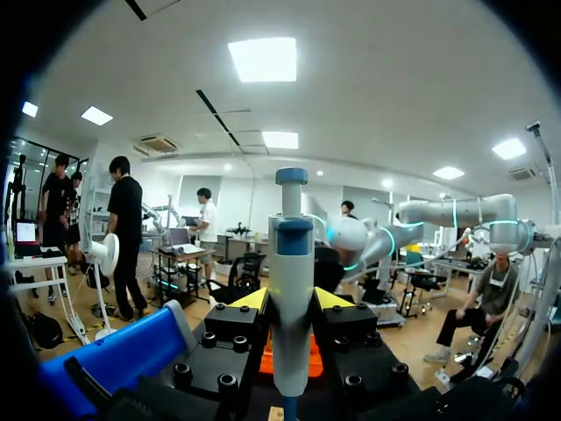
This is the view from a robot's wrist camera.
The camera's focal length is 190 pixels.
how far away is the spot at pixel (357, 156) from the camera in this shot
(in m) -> 3.44 m.
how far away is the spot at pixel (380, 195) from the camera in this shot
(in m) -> 5.29 m.
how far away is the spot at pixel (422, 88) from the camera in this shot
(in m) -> 1.17 m.
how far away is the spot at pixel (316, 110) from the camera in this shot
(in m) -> 2.10 m.
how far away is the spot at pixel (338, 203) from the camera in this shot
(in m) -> 5.26 m.
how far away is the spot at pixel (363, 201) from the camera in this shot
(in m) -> 5.26 m.
